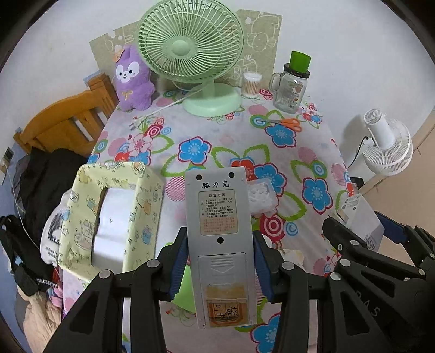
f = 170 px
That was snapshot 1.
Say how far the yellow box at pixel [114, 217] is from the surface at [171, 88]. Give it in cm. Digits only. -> 46.5
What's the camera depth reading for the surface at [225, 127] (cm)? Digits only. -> 39.9
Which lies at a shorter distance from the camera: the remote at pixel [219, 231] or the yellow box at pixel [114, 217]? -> remote
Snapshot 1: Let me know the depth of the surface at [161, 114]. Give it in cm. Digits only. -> 43.4
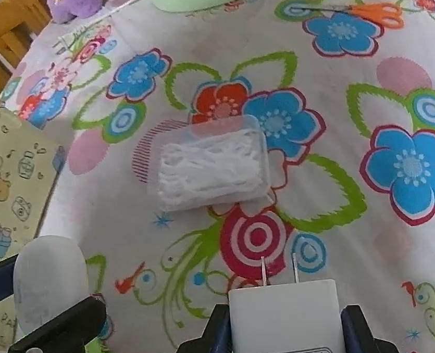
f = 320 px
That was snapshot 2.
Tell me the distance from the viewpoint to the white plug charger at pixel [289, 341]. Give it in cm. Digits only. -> 9.3
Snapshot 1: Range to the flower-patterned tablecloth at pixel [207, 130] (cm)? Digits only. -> 39.5
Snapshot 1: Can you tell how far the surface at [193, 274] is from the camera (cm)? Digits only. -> 9.9
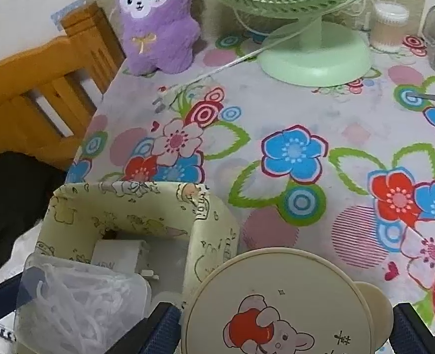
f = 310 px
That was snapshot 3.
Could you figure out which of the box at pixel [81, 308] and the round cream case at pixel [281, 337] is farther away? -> box
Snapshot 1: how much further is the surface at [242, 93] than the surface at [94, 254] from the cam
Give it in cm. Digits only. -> 21.1
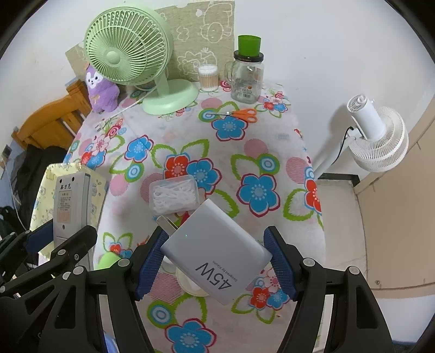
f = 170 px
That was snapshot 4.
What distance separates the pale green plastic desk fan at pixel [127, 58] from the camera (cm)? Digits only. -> 21.9
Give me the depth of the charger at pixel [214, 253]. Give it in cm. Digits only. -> 9.3
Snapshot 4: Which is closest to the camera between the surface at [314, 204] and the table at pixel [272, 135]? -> surface at [314, 204]
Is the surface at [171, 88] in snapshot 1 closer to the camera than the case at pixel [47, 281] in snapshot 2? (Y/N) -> N
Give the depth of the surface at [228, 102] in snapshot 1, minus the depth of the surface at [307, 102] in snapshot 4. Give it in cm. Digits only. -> -10.5
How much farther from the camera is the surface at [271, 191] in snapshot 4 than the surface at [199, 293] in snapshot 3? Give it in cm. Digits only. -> 18.7
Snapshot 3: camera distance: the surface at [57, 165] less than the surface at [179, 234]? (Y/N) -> N
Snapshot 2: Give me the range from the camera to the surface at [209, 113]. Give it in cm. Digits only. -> 28.4
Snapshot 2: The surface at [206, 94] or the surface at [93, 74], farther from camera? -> surface at [93, 74]
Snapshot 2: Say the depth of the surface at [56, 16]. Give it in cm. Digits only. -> 48.7
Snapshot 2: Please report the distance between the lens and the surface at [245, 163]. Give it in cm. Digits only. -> 22.8
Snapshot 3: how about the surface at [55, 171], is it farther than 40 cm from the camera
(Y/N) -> Y
